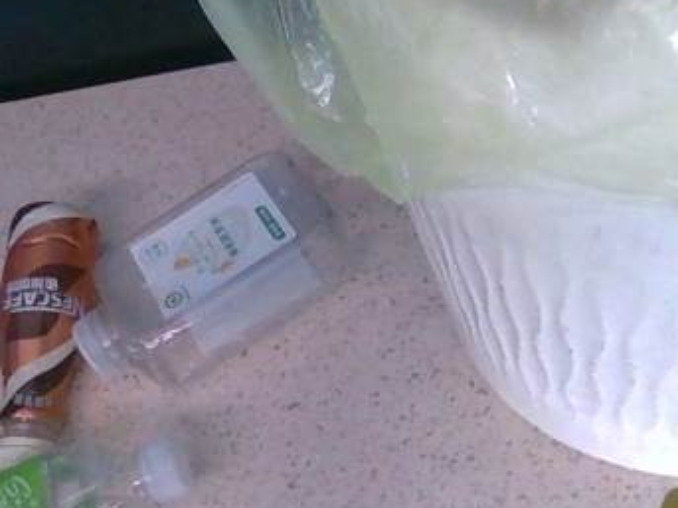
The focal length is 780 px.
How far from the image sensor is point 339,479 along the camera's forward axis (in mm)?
404

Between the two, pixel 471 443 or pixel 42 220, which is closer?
pixel 471 443

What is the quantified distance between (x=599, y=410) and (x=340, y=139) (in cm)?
16.9

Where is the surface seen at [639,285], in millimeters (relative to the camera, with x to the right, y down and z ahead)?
(79, 8, 214)

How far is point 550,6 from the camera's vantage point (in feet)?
0.455

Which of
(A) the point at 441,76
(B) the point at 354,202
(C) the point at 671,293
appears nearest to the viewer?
(A) the point at 441,76

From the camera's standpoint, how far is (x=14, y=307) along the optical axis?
442mm

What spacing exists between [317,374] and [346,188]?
129 millimetres

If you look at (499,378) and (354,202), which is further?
(354,202)

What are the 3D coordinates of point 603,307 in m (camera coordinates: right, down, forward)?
(0.076, 0.015, 0.234)

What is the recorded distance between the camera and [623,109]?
0.151 m

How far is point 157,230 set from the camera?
452 millimetres

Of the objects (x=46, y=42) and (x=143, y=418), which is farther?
(x=46, y=42)

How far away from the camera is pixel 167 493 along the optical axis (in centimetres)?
38.3

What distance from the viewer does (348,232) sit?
1.589 ft

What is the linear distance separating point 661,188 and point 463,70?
0.160 feet

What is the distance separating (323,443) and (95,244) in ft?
0.648

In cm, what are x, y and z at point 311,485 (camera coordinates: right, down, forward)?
(-1.5, 12.0, 40.5)

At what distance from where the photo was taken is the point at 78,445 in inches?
15.33

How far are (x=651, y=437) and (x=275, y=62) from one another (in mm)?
219

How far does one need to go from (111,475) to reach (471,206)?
0.808ft

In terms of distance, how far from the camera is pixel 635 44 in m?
0.136

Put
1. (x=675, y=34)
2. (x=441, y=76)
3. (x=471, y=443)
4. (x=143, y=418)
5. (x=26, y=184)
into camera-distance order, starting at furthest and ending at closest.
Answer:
1. (x=26, y=184)
2. (x=143, y=418)
3. (x=471, y=443)
4. (x=441, y=76)
5. (x=675, y=34)
